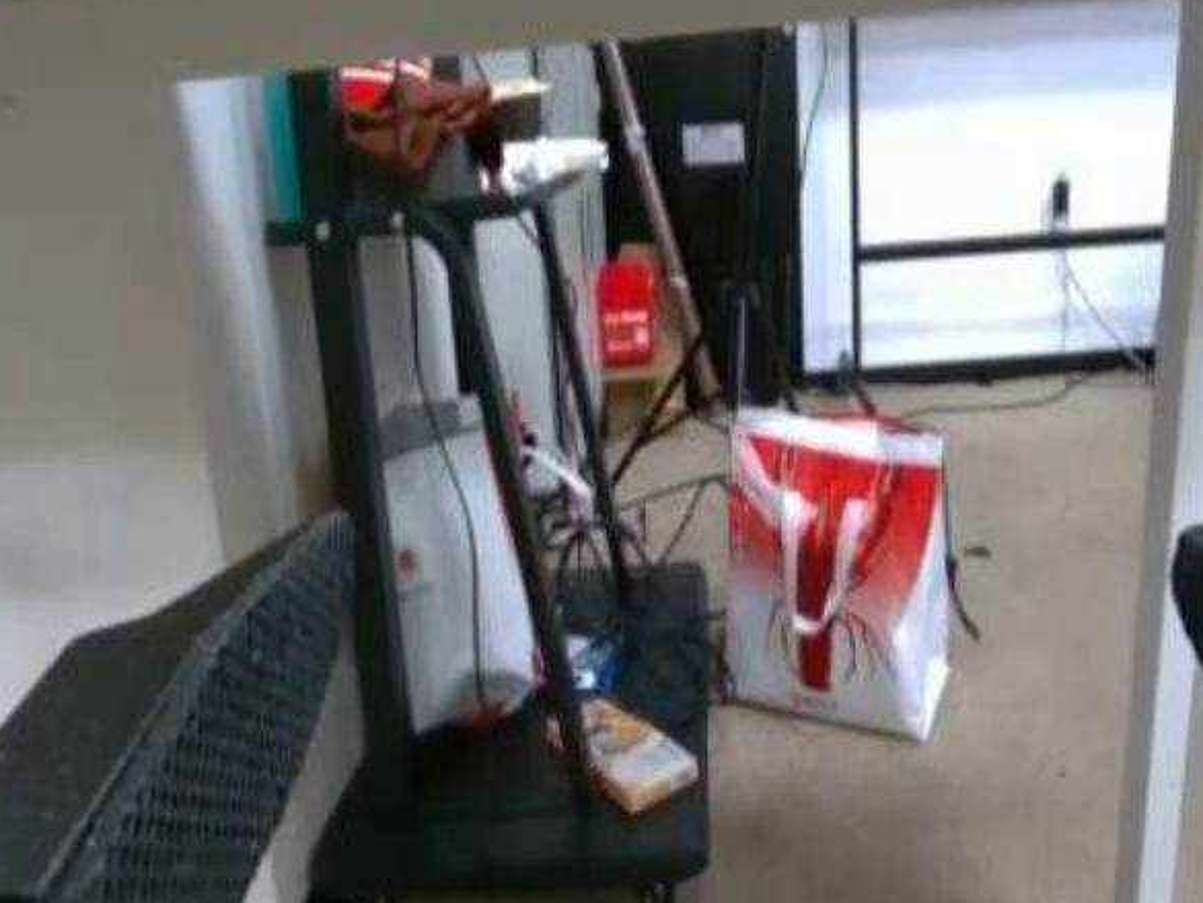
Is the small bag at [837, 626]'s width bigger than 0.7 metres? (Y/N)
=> N
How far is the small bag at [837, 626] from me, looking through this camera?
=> 133.3 centimetres
